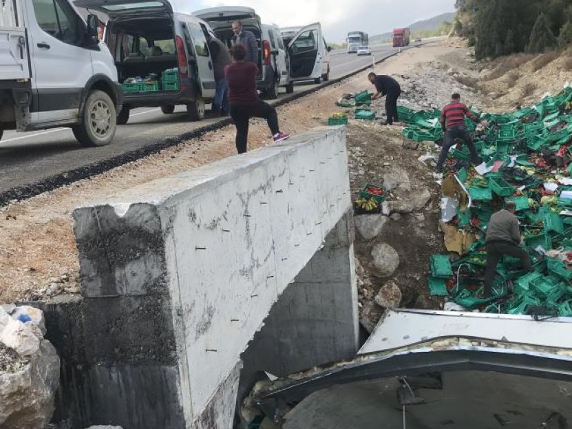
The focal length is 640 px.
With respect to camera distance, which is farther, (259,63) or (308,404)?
(259,63)

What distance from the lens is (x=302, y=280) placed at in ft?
28.2

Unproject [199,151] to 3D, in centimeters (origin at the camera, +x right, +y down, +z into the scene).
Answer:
(-127, -92, 921)

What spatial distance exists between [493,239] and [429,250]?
4.15ft

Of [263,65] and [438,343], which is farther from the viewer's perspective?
[263,65]

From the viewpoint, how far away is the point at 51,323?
10.4 feet

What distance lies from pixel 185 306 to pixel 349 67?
1313 inches

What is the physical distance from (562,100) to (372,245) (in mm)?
8889

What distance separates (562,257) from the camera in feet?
35.3

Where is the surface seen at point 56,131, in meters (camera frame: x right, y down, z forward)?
(-3.97, -1.43, 10.69)

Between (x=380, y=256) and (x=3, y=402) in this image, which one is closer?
(x=3, y=402)

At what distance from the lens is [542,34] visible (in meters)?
31.4

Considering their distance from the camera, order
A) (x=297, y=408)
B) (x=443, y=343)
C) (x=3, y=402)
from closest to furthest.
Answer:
(x=3, y=402) < (x=443, y=343) < (x=297, y=408)

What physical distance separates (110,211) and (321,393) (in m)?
4.49

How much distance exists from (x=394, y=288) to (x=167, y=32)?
20.5ft

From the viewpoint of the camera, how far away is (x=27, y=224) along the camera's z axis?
196 inches

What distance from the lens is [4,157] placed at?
790 cm

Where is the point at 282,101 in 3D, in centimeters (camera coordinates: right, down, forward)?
(-10, -282, 1595)

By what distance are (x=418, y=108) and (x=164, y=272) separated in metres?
16.4

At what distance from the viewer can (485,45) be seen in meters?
37.1

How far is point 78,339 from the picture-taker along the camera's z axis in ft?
10.2

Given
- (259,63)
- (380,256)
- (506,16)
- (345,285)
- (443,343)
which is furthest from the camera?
(506,16)

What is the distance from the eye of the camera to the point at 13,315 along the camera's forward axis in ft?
10.2
